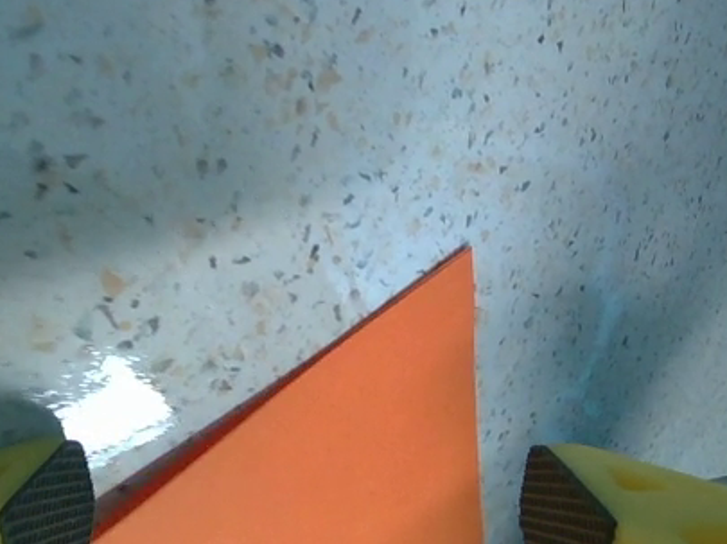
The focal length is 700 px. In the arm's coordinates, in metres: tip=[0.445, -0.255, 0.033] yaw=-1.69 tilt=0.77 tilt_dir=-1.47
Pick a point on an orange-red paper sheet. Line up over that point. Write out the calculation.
Orange-red paper sheet: at (324, 526)
Going straight down, the gripper lands at: (207, 405)
Gap right in the picture ~ 0.026 m
Gap up in the picture ~ -0.040 m
Picture right, in the arm's axes = (cos(yaw), sin(yaw)) = (cos(-1.69), sin(-1.69)) = (-0.119, -0.993)
Picture up, in the arm's axes = (-sin(yaw), cos(yaw)) = (0.993, -0.119)
Move = gap right * picture right + gap up * picture up = 0.026 * (-0.119, -0.993) + (-0.040) * (0.993, -0.119) = (-0.043, -0.021) m
Target = tip + move = (0.445, -0.255) + (-0.043, -0.021) = (0.402, -0.276) m
Length of the move = sqrt((-0.043)**2 + (-0.021)**2) = 0.048 m
Lined up to begin with (within 0.02 m)? 0.048 >= 0.02, so no
